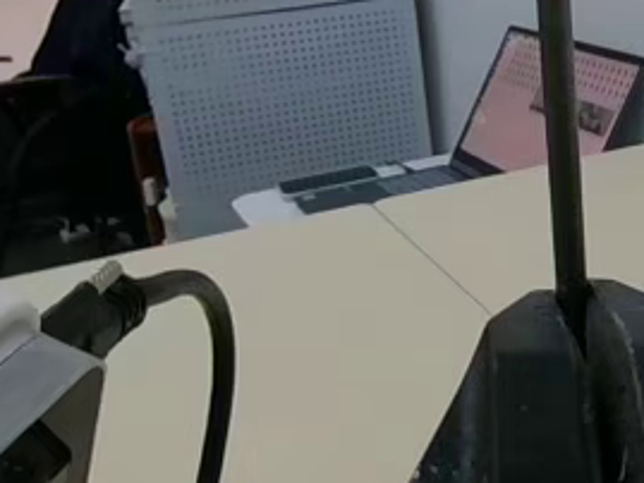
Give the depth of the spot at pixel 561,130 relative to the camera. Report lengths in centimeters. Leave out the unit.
9.4
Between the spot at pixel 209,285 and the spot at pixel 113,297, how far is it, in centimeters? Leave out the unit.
4.1
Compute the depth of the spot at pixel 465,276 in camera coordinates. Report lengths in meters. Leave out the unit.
0.652
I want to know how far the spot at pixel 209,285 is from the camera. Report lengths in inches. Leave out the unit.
8.2
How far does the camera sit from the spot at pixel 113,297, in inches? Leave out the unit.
6.7
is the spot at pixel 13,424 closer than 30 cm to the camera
yes
